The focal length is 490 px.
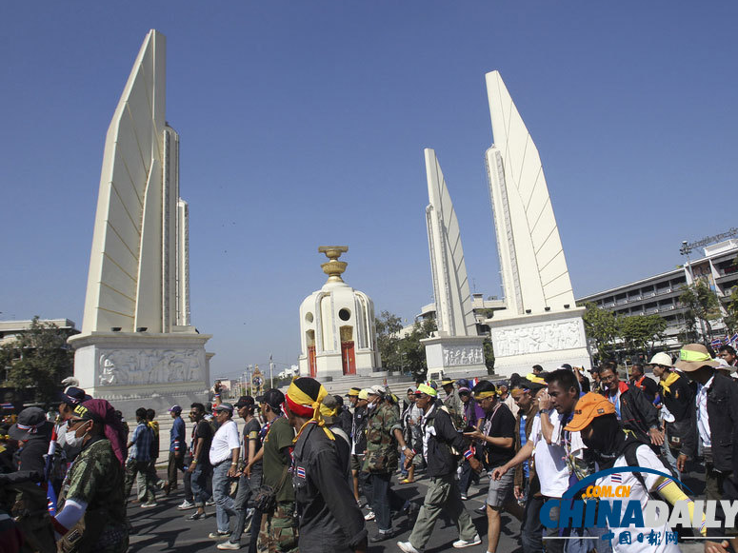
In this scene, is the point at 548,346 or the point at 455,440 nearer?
the point at 455,440

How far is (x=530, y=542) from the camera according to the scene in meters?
3.60

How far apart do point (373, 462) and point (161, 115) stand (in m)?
17.5

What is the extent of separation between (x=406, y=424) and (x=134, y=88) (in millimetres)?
15383

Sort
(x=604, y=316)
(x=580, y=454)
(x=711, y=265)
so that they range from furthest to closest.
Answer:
1. (x=711, y=265)
2. (x=604, y=316)
3. (x=580, y=454)

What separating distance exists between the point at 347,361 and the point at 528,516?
24564 mm

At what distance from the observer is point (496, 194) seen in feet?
76.1

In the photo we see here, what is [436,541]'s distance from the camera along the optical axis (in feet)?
16.1

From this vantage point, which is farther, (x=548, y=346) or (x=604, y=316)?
(x=604, y=316)

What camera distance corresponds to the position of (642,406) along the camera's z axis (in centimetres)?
527

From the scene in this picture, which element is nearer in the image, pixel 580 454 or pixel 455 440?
pixel 580 454

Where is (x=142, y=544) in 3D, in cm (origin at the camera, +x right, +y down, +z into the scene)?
(-250, 297, 548)

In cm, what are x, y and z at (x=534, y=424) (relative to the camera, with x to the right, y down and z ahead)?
(121, 109, 360)

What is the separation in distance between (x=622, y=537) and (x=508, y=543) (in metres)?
2.71

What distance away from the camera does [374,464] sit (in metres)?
5.48

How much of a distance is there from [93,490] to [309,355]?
2626 centimetres

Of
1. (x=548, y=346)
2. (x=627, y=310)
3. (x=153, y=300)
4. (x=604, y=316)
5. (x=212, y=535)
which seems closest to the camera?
(x=212, y=535)

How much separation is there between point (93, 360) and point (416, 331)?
110 feet

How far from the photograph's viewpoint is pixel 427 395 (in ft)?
15.8

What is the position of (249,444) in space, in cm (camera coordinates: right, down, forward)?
(-119, 168, 492)

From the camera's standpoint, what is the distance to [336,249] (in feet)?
100

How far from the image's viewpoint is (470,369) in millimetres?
22842

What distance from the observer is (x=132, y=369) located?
49.9 ft
